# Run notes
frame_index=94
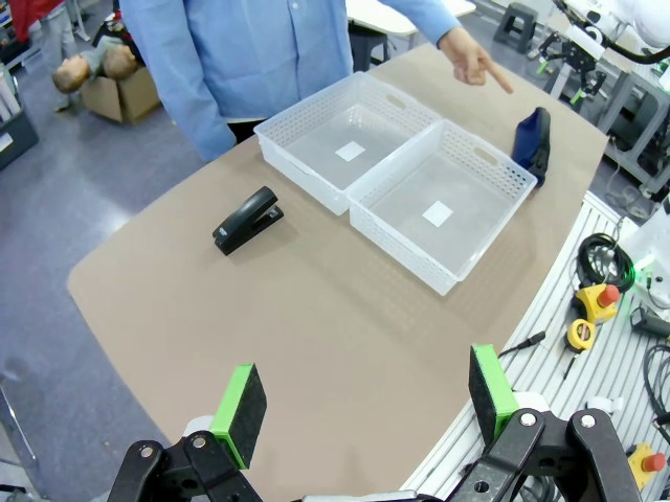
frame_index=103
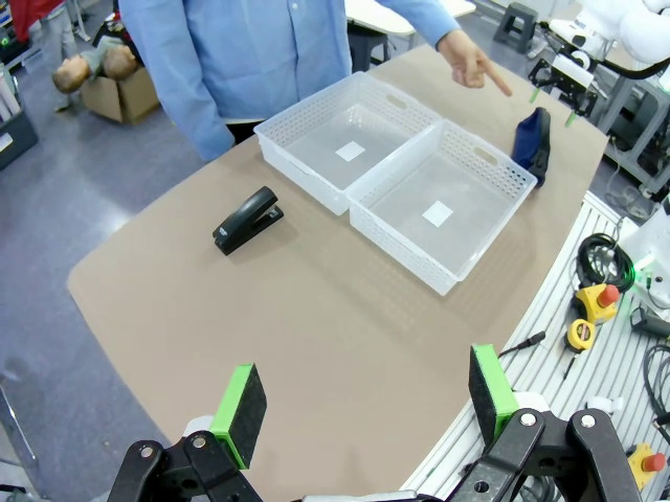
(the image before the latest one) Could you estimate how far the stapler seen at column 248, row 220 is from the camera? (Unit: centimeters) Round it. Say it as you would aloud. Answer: fifty-six centimetres
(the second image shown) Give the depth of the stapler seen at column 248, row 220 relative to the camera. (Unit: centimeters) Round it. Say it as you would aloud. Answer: fifty-six centimetres
